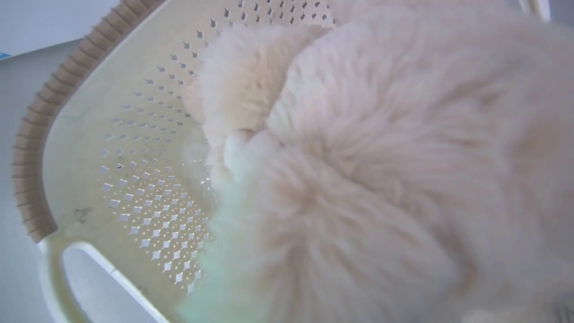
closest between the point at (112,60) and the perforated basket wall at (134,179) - the point at (112,60)
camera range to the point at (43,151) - 11.8 centimetres
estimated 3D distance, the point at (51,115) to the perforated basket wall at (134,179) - 6.7 centimetres
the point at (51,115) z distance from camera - 12.1 centimetres
